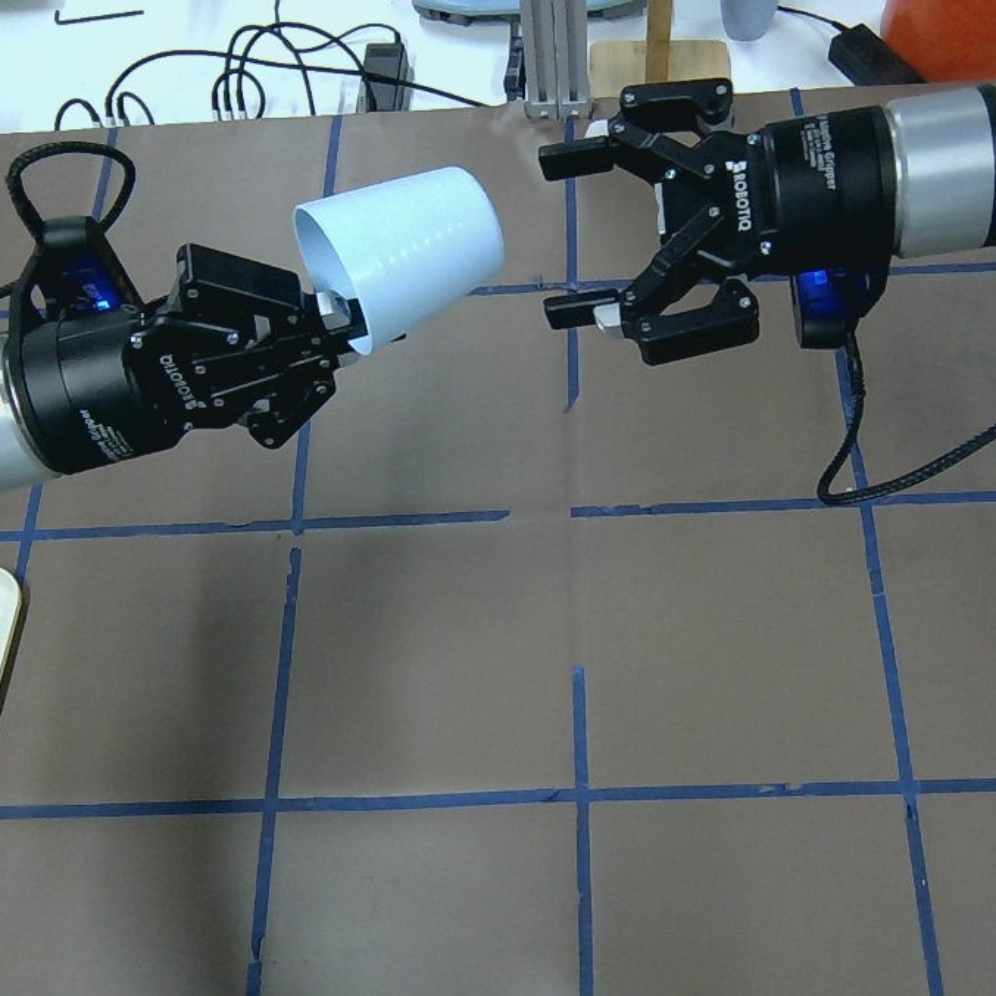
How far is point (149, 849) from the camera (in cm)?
78.6
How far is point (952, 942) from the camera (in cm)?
72.9
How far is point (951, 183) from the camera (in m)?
0.469
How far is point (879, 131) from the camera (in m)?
0.477
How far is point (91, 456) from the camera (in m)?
0.508
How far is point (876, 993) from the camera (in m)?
0.717
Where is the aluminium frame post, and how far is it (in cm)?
(555, 33), 97.4 cm
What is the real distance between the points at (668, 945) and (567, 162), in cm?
53.6
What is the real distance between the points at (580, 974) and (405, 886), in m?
0.144
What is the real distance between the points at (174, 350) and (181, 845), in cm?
44.6
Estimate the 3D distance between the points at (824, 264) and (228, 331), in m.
0.294
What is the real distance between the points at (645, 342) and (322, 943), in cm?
51.2
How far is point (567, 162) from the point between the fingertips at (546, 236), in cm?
4.5
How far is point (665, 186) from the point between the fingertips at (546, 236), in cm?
6.6
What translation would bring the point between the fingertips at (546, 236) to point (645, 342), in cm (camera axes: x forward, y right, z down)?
-3.9, 4.8, 6.2
